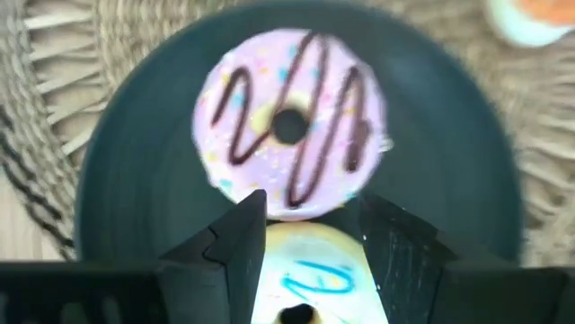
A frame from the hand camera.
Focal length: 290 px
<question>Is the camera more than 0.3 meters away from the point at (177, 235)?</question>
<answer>No.</answer>
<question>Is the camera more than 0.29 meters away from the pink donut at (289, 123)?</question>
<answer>No.</answer>
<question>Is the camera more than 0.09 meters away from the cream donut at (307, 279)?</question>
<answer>Yes.</answer>
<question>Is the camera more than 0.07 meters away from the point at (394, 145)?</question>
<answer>Yes.</answer>
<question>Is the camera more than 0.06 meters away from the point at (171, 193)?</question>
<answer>Yes.</answer>
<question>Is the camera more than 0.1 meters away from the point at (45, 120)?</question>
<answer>Yes.</answer>
